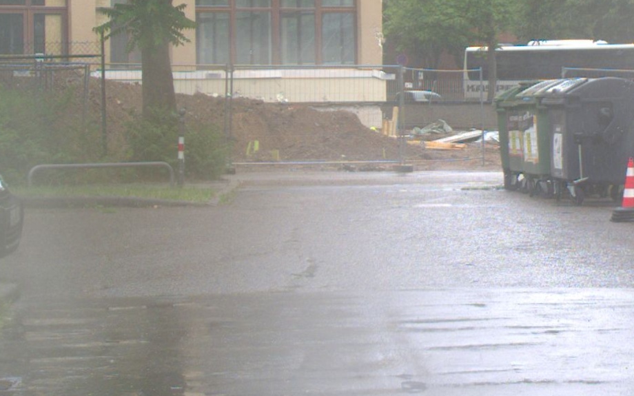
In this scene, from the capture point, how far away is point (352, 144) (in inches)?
2112

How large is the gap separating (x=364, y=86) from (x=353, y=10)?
2.14 meters

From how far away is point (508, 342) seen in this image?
14.0 metres

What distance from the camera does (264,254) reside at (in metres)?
20.4

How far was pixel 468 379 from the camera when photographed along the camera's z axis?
486 inches

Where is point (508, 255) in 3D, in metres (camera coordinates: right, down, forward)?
(1.63, 0.48, 20.08)

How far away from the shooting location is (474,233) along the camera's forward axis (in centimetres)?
2257

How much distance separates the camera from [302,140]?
53.2 m

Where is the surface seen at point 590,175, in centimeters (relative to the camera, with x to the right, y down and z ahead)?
(309, -25, 2671)

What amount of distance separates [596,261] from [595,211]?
7.03 m

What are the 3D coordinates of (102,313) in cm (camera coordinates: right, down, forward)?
(-147, 78, 1616)

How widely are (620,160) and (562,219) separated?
2.68 m

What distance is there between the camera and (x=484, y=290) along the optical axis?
1692cm

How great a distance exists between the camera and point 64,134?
112 ft

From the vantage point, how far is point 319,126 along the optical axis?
177 ft
